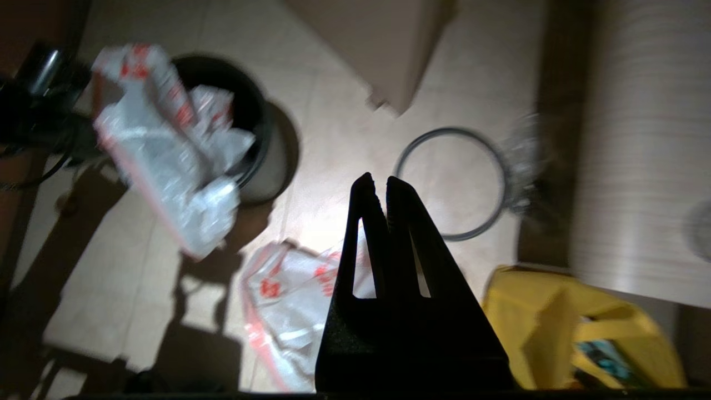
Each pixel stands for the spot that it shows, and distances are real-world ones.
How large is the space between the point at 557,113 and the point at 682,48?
351 mm

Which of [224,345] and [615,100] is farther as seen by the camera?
[224,345]

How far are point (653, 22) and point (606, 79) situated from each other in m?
0.085

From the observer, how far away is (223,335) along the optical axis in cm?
78.6

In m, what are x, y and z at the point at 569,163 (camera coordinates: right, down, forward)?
(0.447, -0.075, 0.739)

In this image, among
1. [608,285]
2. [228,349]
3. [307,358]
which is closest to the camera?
[608,285]

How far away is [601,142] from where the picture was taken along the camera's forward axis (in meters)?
0.465

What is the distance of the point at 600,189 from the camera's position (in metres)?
0.443

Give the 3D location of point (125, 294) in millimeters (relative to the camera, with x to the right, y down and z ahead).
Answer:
(-533, 220, 815)

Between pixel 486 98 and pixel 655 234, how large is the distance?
52.0 cm

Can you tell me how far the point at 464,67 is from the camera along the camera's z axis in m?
0.845

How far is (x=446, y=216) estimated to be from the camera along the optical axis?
2.644 feet

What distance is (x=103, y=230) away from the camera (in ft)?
2.745

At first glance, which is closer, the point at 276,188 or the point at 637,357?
the point at 637,357

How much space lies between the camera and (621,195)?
1.383 feet

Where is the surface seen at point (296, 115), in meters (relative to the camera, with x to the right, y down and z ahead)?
(-0.141, -0.198, 0.845)

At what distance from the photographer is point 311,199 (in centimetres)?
82.1

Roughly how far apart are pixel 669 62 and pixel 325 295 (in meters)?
0.607

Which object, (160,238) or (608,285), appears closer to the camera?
(608,285)

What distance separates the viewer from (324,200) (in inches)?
32.26

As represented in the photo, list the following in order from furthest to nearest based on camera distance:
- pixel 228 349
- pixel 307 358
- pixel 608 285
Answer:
pixel 228 349, pixel 307 358, pixel 608 285

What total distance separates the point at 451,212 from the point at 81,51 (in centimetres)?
100.2

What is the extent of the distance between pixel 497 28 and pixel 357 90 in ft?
1.236
